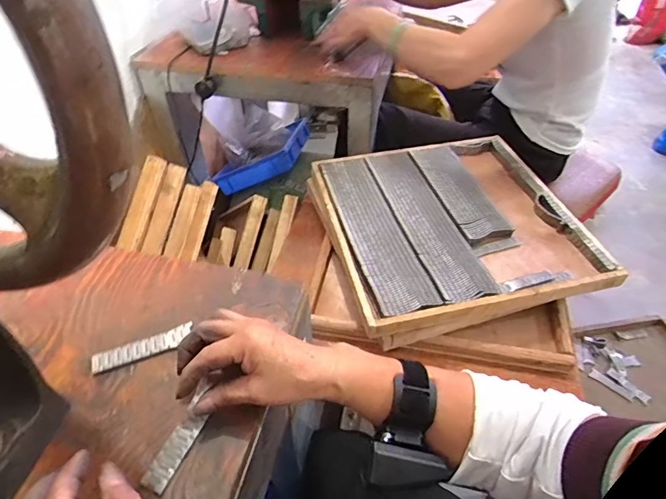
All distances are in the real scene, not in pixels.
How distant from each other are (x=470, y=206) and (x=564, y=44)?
36.6 centimetres

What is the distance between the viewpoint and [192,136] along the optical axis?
1039 mm

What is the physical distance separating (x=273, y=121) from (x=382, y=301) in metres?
1.131

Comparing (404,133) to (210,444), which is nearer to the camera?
(210,444)

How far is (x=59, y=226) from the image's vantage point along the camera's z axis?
0.264 meters

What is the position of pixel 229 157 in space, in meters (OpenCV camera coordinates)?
(-0.320, -0.284, 1.365)

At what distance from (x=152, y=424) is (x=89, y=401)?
2.51 inches

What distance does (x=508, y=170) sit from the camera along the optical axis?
865 mm

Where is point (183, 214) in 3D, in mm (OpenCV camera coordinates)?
(-256, -59, 758)

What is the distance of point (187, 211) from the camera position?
76.6 cm

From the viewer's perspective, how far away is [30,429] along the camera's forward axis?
1.121 feet

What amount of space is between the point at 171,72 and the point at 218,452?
0.818 m

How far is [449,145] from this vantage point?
0.904m

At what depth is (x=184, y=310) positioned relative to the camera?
1.456ft

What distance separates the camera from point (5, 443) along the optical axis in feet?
1.043

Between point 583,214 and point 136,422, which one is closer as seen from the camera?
point 136,422

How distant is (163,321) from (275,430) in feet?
0.496

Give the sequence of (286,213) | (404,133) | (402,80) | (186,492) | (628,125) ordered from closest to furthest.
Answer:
(186,492), (286,213), (404,133), (402,80), (628,125)

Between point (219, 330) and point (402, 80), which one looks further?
point (402, 80)

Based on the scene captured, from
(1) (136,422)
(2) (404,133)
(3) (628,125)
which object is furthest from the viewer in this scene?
(3) (628,125)

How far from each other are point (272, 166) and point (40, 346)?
2.930ft

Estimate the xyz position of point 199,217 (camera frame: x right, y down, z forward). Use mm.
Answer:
(-239, -58, 795)

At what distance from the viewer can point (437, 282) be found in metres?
0.648
